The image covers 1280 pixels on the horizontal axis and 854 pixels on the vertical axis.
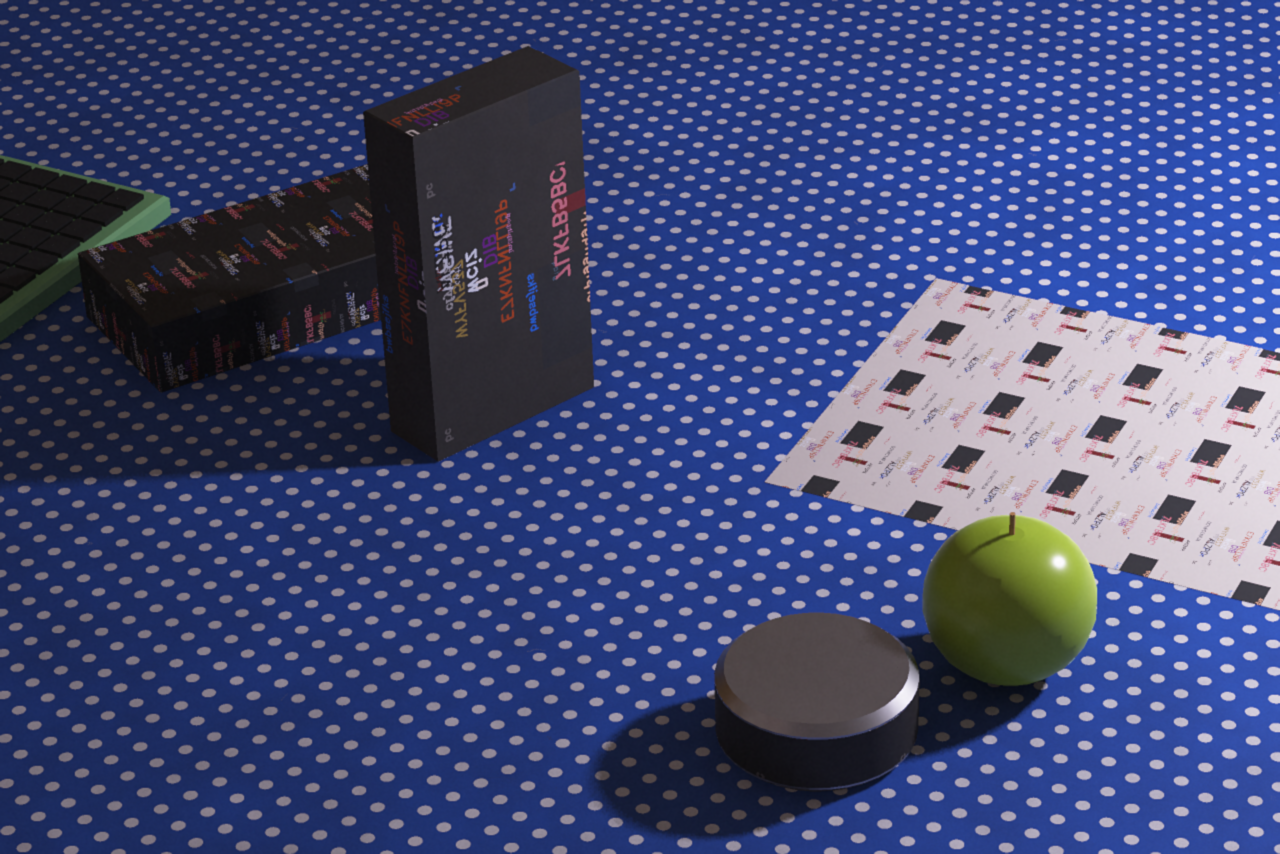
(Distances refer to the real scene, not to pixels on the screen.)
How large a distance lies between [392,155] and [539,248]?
98 mm

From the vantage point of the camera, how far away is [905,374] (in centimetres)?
160.0

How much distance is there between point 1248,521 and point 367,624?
1.328ft

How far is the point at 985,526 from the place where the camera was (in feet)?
4.490

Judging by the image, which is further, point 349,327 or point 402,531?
point 349,327

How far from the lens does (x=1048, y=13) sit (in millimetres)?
1944

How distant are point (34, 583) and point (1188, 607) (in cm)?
51.9

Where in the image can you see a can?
(816, 701)

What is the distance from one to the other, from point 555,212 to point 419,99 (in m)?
0.091

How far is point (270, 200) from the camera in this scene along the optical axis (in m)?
1.693

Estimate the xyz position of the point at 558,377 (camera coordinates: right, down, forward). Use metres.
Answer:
(-0.040, -0.024, 1.579)

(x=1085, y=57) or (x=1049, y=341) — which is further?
(x=1085, y=57)

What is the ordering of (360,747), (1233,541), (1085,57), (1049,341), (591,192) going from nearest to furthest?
(360,747), (1233,541), (1049,341), (591,192), (1085,57)

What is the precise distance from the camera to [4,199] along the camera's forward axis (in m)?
1.754

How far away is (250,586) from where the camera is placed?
1.465 meters

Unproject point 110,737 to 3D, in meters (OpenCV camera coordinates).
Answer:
(-0.225, 0.132, 1.374)

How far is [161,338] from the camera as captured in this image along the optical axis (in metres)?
1.593

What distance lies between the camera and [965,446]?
1.543 meters
